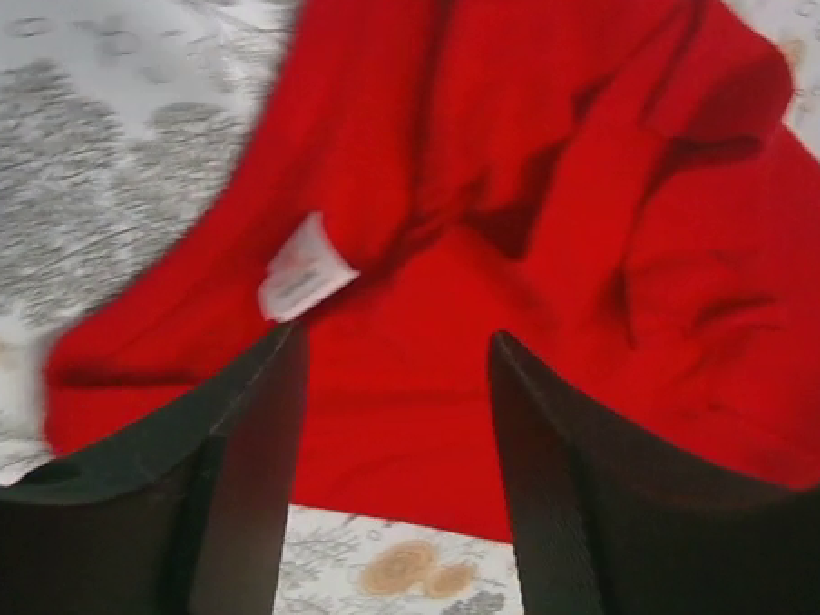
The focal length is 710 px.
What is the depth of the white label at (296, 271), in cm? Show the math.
Actual size ≈ 2.0 cm
Opposite edges: (281, 249), (318, 304)
Apparent size = sqrt((318 - 281)^2 + (304 - 249)^2) = 66 px
Depth = focal length * actual size / apparent size = 710 * 2.0 / 66 = 21.5 cm
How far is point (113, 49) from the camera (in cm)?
17.2
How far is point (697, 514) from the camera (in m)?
0.04
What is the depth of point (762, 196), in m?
0.28
